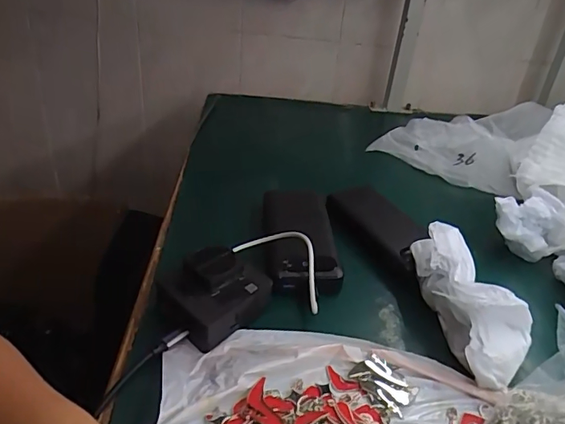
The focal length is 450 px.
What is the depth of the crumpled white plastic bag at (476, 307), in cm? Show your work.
Edge pixels: (415, 241), (519, 367)
Physical size ≈ 14.7 cm
Apparent size = √((519 - 415)² + (367 - 241)²) = 163 px
Depth = focal length · physical size / apparent size = 450 · 14.7 / 163 = 40.6 cm
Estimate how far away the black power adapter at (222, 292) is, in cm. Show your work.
Edge pixels: (190, 342), (266, 274)
Physical size ≈ 8.9 cm
Apparent size = √((266 - 190)² + (342 - 274)²) = 102 px
Depth = focal length · physical size / apparent size = 450 · 8.9 / 102 = 39.3 cm
